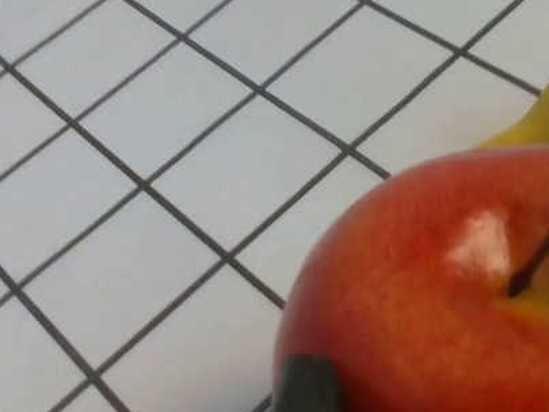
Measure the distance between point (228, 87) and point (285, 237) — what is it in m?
0.068

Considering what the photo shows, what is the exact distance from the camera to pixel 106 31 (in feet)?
1.034

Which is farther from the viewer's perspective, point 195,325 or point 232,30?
point 232,30

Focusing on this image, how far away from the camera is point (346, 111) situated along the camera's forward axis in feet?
0.867

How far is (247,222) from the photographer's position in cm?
24.8

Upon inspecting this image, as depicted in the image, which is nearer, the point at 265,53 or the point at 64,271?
the point at 64,271

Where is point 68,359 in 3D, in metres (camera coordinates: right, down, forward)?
(-0.060, 0.045, 0.235)

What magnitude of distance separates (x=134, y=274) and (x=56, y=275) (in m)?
0.026

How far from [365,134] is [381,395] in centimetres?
16.4

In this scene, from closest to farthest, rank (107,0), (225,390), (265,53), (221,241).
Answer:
(225,390) → (221,241) → (265,53) → (107,0)

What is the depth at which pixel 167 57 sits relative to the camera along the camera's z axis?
299 mm

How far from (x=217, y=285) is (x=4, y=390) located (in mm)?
68

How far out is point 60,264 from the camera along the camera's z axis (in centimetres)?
25.6

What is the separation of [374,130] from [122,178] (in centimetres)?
8.4

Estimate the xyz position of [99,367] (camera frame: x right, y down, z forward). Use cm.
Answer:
(-5.0, 4.6, 23.1)

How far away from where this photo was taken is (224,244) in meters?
0.246

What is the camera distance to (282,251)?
0.786ft

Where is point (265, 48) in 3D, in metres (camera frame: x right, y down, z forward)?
(-0.003, -0.055, 0.290)

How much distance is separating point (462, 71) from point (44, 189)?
14.2cm

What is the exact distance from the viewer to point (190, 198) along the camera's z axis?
0.849 feet

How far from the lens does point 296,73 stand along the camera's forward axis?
0.915ft

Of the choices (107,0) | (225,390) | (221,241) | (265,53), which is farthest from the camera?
(107,0)

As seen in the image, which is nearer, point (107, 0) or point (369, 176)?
point (369, 176)
